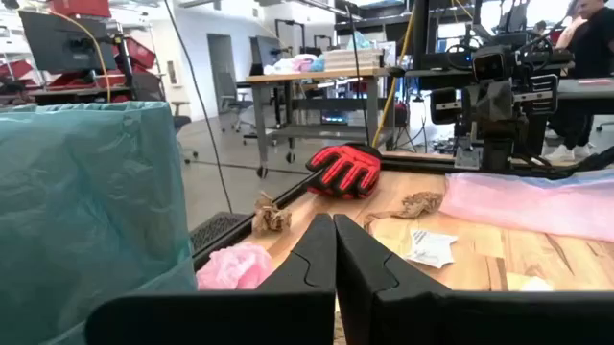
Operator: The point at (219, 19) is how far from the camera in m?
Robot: 5.49
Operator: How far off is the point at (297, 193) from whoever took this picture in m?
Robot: 0.69
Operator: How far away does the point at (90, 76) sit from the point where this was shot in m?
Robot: 2.22
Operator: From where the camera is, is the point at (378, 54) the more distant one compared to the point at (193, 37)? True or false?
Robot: False
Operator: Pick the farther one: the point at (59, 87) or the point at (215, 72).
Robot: point at (215, 72)
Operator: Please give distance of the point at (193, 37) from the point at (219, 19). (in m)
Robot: 0.61
